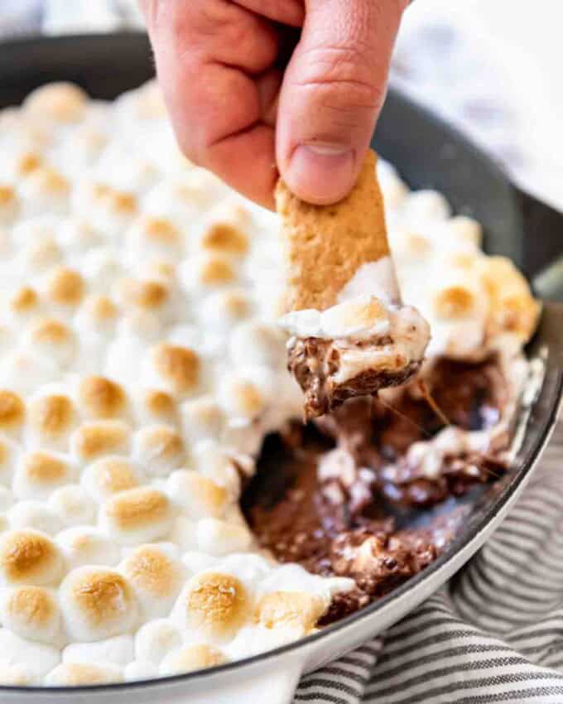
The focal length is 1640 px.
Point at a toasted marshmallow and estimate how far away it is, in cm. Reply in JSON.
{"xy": [97, 604], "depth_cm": 38.9}
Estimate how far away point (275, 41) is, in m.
0.444
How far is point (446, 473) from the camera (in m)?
0.459
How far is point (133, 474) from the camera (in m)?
0.426
